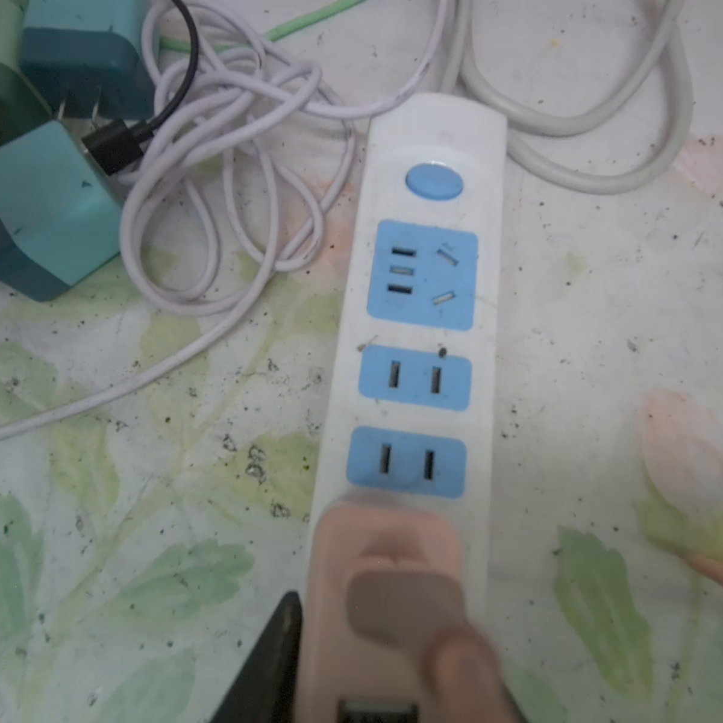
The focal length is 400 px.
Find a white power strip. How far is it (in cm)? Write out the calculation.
Position in the image: (408, 430)
Opposite edges: (337, 351), (495, 358)
Span in the image = √((495 - 337)² + (358 - 351)²) = 158 px
Physical span ≈ 5.0 cm
Distance = focal length · physical span / span in the image = 400 · 5.0 / 158 = 12.7 cm
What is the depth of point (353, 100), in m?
0.185
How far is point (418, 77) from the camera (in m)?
0.156
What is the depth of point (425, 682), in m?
0.065
